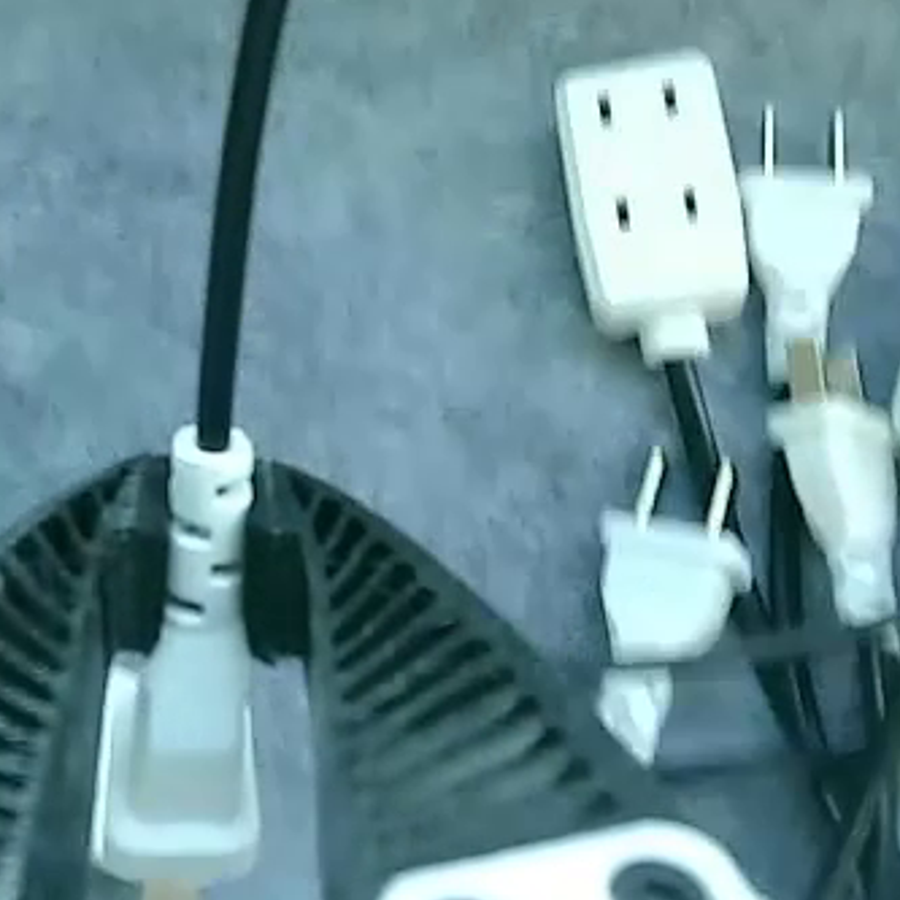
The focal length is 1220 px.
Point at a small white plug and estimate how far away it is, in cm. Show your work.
Location: (801, 212)
Edge pixels: (750, 243), (855, 243)
Size in pixels = 855 - 750 = 105 px
True size ≈ 1.8 cm
Distance = focal length * true size / size in pixels = 1220 * 1.8 / 105 = 20.9 cm
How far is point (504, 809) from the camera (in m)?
0.08
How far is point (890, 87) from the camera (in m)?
0.24
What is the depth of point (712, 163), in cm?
22.3
